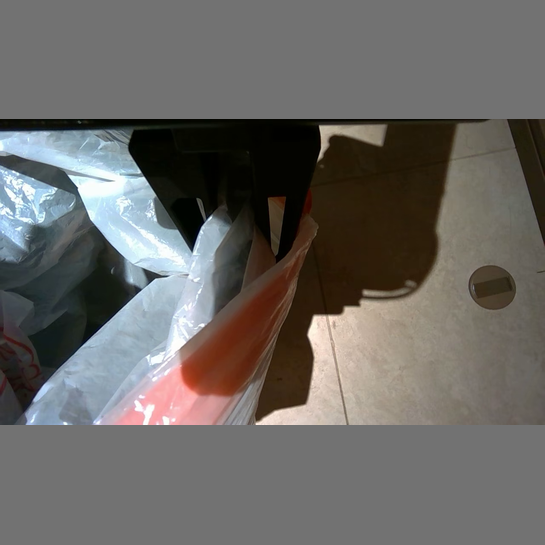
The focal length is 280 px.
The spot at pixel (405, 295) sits 38 centimeters from the camera.
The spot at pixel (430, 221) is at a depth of 39 centimeters.
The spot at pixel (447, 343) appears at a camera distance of 37 centimeters.
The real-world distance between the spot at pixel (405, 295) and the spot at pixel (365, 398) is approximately 15 centimeters.
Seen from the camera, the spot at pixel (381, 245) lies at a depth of 39 centimeters.
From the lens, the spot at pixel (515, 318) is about 37 centimeters away.
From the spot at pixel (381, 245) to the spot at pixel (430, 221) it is 8 centimeters.
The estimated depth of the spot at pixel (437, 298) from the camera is 38 centimeters.
